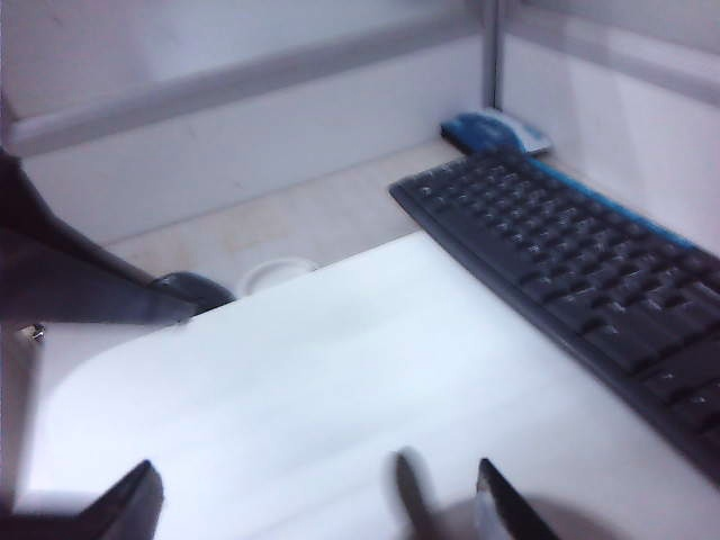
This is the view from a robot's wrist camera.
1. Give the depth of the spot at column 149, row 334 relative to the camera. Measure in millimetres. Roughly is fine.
approx. 410 mm
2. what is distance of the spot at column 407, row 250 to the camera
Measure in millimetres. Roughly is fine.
approx. 452 mm
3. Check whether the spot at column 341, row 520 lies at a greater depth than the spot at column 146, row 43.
no
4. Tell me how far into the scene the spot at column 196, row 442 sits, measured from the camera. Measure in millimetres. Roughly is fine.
approx. 324 mm
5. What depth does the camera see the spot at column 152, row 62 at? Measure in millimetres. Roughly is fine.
approx. 563 mm
